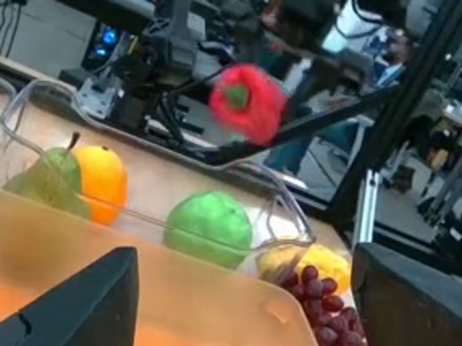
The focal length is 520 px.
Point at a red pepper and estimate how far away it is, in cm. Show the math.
Location: (247, 97)
Edge pixels: (216, 81), (280, 120)
Apparent size = √((280 − 216)² + (120 − 81)²) = 75 px
Physical size ≈ 7.0 cm
Distance = focal length × physical size ÷ apparent size = 520 × 7.0 ÷ 75 = 48.5 cm
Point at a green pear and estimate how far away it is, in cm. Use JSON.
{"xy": [47, 183], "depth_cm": 36.7}
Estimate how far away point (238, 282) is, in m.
0.389
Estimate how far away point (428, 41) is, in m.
0.718
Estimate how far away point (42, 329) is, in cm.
6.9
